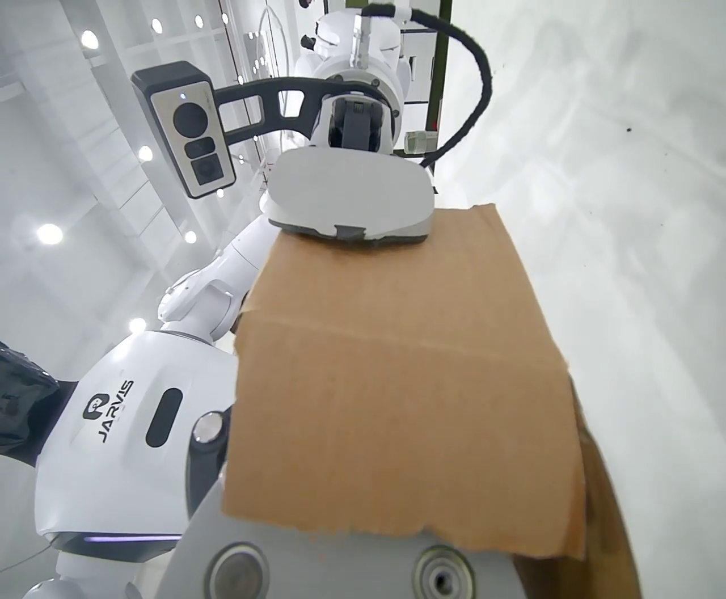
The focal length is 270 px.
**Question:** Work out which of the spot at 70,198 and the spot at 205,205 is closer to the camera.
**Answer:** the spot at 70,198

**Question:** Does the spot at 389,85 or the spot at 124,320 sit farther from the camera?
**Answer:** the spot at 124,320

**Question:** Has the spot at 502,344 got more than 10 centimetres of space between it and the camera? Answer yes or no.
**Answer:** no

**Question:** Which lies at a shorter distance from the camera: the spot at 204,215 or the spot at 88,71?
**Answer:** the spot at 88,71

